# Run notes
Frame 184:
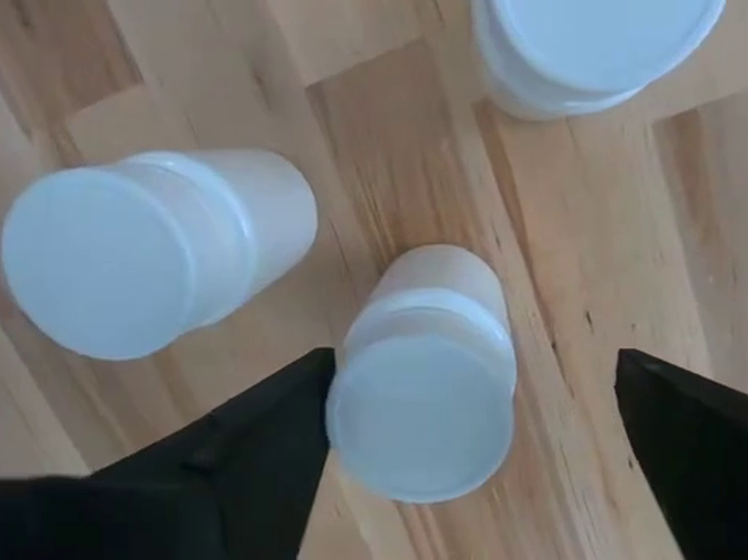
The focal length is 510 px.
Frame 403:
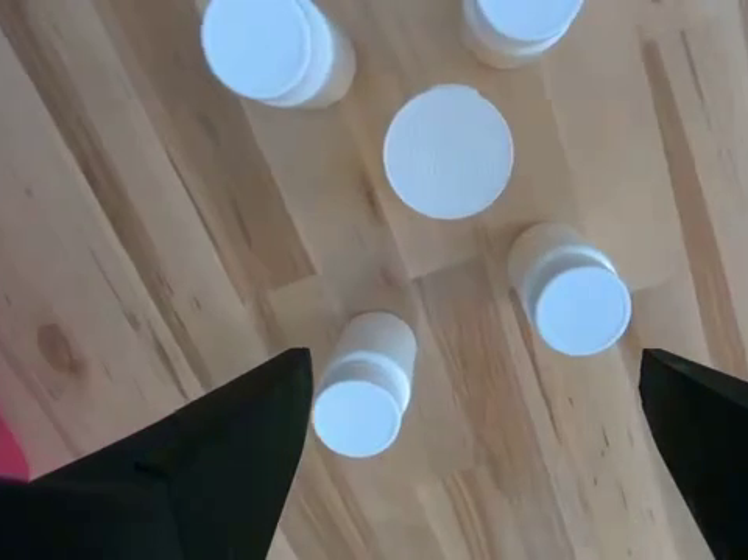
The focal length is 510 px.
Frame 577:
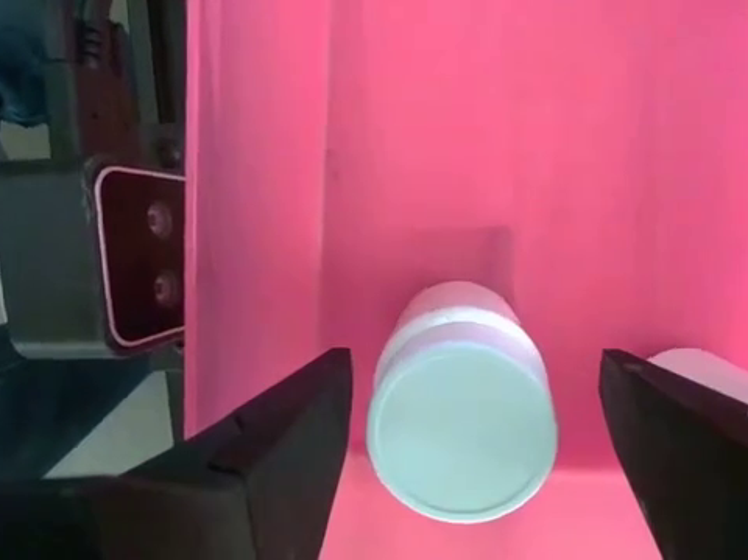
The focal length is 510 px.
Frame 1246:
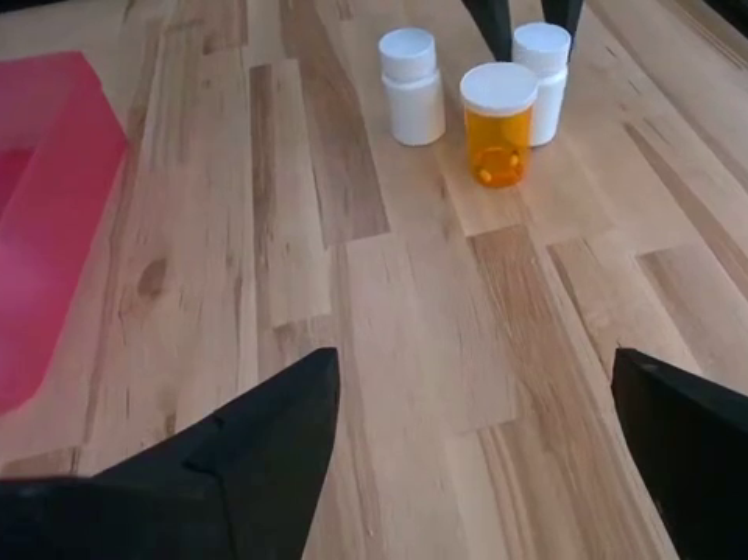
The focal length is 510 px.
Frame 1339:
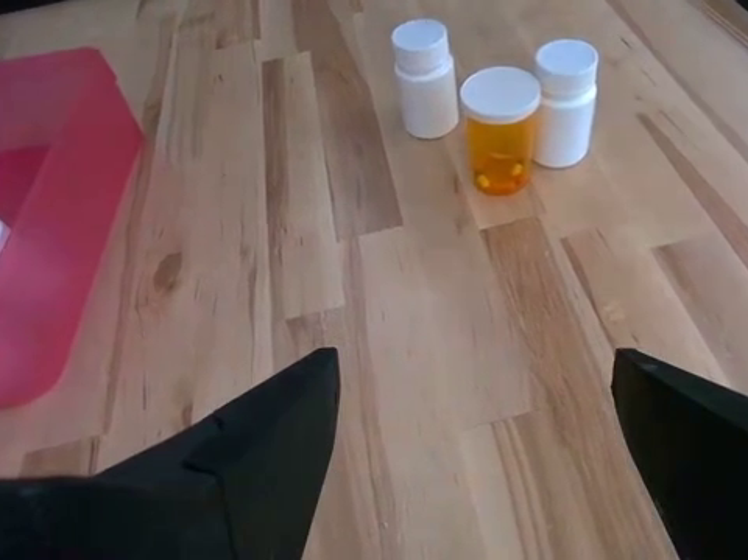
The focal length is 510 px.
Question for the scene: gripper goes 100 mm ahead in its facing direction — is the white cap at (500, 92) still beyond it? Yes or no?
yes
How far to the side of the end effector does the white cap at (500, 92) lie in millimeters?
27 to the right
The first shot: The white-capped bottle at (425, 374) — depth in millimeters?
90
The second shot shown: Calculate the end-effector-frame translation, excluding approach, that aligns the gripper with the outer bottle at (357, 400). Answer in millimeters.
40 to the left; 58 down
